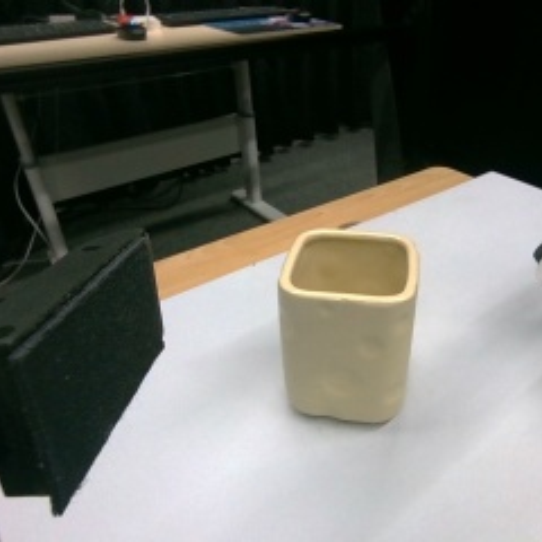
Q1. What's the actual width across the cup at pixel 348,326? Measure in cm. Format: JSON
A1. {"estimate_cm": 7.8}

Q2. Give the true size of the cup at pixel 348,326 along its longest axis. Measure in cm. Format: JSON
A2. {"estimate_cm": 12.5}

